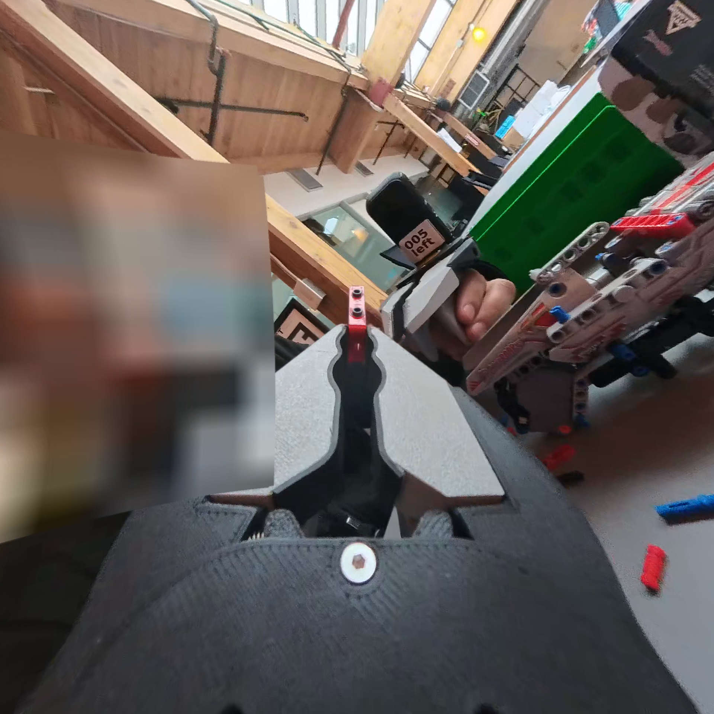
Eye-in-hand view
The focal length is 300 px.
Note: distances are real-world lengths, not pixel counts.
The straight-line distance between the point at (126, 105) and the point at (482, 437) is 162.8 cm.
In this photo, of the point at (398, 488) and the point at (588, 208), the more distant one is the point at (588, 208).
The 3D distance between the point at (398, 488) and the point at (201, 111) comes to 410.8 cm.
Out of the point at (126, 105) and the point at (482, 437), the one further from the camera is the point at (126, 105).
Of the pair the point at (52, 559) and the point at (201, 111), the one farther out is the point at (201, 111).
Relative to the camera, the point at (618, 396) sits at a depth of 18.4 cm.
distance from the point at (618, 396) to the point at (588, 208) is roughly 25.8 cm
